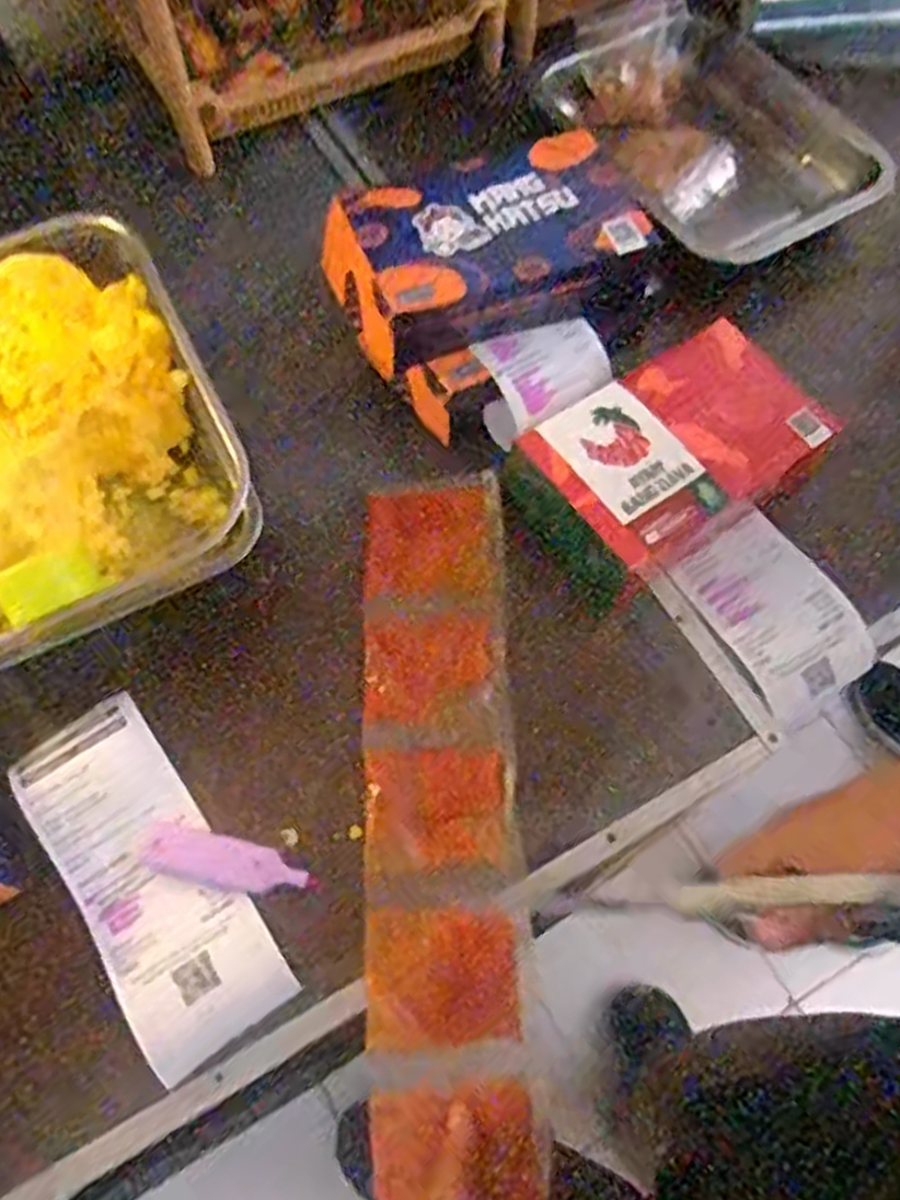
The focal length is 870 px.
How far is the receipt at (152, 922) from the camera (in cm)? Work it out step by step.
Edge pixels: (56, 733), (233, 1040)
True size ~ 19.3 cm
Apparent size = sqrt((233 - 56)**2 + (1040 - 733)**2) = 354 px
Depth = focal length * true size / apparent size = 870 * 19.3 / 354 = 47.4 cm
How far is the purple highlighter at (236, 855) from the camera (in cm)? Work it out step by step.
Edge pixels: (142, 840), (310, 886)
True size ~ 9.5 cm
Apparent size = sqrt((310 - 142)**2 + (886 - 840)**2) = 174 px
Depth = focal length * true size / apparent size = 870 * 9.5 / 174 = 47.5 cm
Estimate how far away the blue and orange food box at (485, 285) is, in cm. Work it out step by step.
Edge pixels: (365, 358), (616, 176)
True size ~ 20.2 cm
Apparent size = sqrt((616 - 365)**2 + (358 - 176)**2) = 310 px
Depth = focal length * true size / apparent size = 870 * 20.2 / 310 = 56.7 cm
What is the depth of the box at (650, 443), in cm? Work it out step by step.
Edge pixels: (537, 537), (791, 379)
True size ~ 18.8 cm
Apparent size = sqrt((791 - 537)**2 + (537 - 379)**2) = 299 px
Depth = focal length * true size / apparent size = 870 * 18.8 / 299 = 54.7 cm
